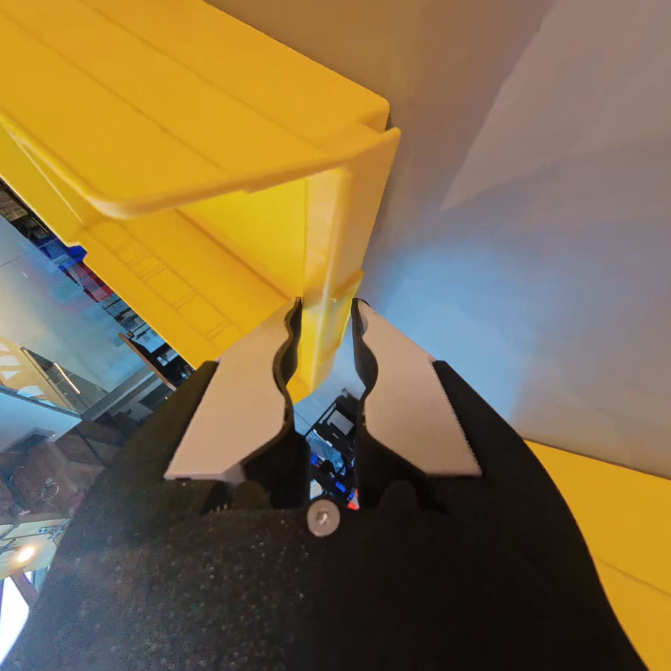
Q1. Is the separation between the spot at [582, 528] and the camera under 10 in? Return a boolean.
A1. true

Q2. Estimate the distance from the camera to the yellow plastic bin at [173, 119]. I need it in inches. Just the number.
A2. 2.9

Q3. Find the depth of the spot at [160, 258]. I need it in inches. Just the number.
A3. 10.3

Q4. what is distance of the spot at [343, 426] to the camera
I need it in inches. Just the number.
A4. 106.3

Q5. How far is the spot at [343, 426] located from the yellow plastic bin at [173, 119] (inches)? Just the number.
A5. 109.4

Q6. Of the two, the spot at [597, 596] and the spot at [511, 263], which is closest to the camera?
A6. spot at [597, 596]

Q7. Tell me the distance between the camera and the spot at [46, 402]. I need it in inches. Just the number.
A7. 167.2

Q8. If I'm looking through this camera, how far away is the spot at [362, 208] (inches)? Just the number.
A8. 4.1

